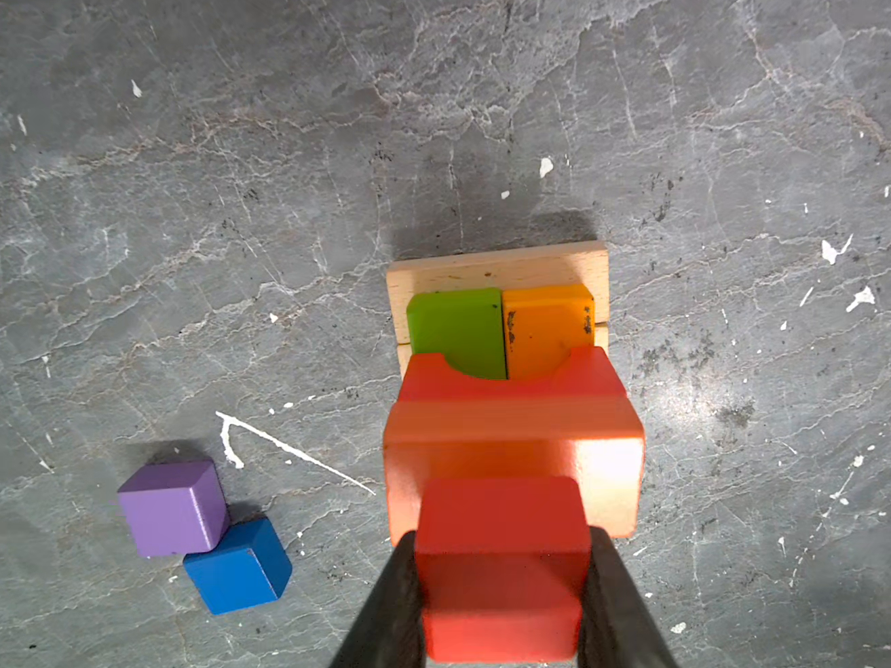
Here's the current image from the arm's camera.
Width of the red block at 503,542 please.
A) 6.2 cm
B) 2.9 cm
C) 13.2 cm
B
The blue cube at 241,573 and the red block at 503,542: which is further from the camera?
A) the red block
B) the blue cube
B
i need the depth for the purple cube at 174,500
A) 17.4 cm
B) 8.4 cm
A
